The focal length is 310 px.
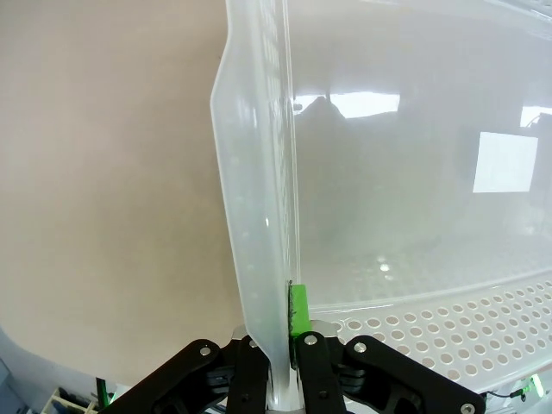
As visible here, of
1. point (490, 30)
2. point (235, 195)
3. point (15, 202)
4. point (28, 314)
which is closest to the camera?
point (235, 195)

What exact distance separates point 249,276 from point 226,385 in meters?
0.04

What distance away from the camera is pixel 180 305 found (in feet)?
0.76

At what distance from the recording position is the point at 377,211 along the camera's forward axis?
18.6cm

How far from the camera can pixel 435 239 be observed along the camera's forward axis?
19.3cm

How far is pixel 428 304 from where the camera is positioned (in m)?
0.20

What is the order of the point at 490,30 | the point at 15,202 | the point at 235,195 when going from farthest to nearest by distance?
1. the point at 15,202
2. the point at 490,30
3. the point at 235,195

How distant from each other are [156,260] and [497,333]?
24.0cm

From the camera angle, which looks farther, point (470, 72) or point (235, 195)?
point (470, 72)

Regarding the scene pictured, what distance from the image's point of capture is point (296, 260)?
0.21 m

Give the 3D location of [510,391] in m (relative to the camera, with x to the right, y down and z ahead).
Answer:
(0.502, 0.384, 0.448)

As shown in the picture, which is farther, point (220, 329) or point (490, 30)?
point (220, 329)

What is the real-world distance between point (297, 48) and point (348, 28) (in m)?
0.03

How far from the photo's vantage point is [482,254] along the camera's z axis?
20.1 centimetres

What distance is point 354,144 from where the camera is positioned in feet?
0.56

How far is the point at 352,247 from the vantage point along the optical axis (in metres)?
0.20

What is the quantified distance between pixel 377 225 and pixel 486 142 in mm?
91

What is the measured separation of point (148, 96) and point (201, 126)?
0.125 ft

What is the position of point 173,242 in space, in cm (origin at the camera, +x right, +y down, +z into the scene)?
(-7.0, 2.1, 20.7)

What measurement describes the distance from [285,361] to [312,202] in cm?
10.9

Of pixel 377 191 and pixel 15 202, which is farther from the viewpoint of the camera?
pixel 15 202

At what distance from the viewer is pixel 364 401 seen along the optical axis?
0.09 meters

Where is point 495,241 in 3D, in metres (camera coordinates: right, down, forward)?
(0.168, 0.023, 0.198)
